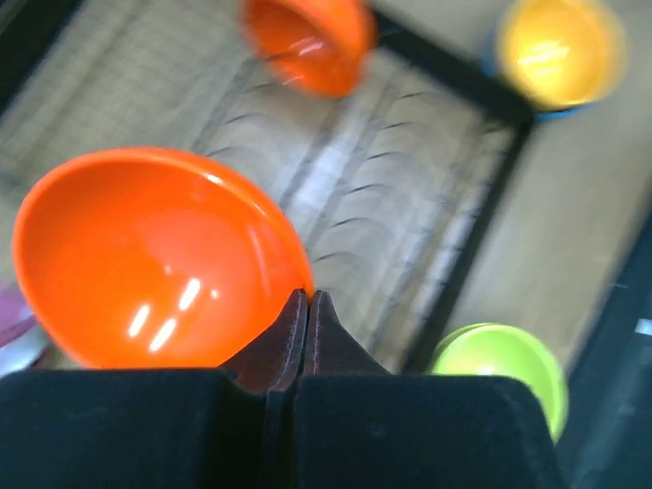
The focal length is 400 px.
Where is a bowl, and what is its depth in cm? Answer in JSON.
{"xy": [155, 259], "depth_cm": 16.9}
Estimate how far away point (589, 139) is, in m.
0.432
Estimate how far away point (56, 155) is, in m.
0.352
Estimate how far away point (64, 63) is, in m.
0.360
